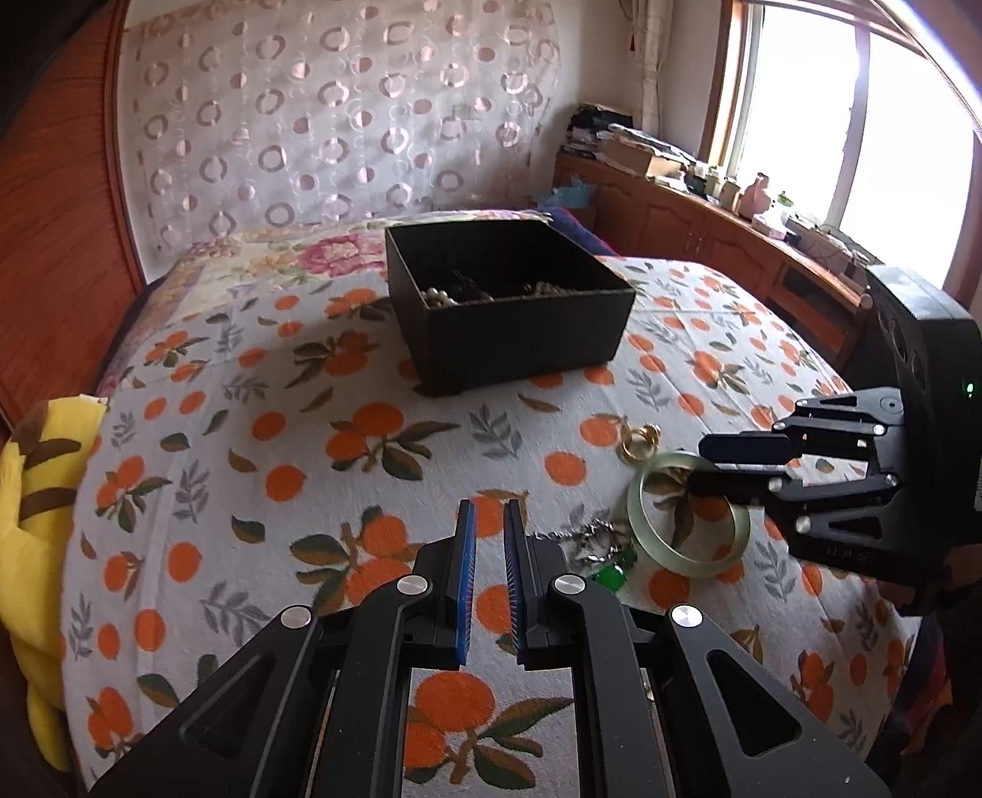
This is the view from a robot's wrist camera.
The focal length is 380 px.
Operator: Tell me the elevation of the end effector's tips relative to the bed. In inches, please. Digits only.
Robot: 1.0
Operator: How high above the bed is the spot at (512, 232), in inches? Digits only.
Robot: 1.9
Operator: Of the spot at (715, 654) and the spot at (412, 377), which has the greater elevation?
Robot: spot at (715, 654)
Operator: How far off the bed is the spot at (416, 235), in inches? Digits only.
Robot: 2.0
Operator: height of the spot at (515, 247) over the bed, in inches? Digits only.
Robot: 1.4
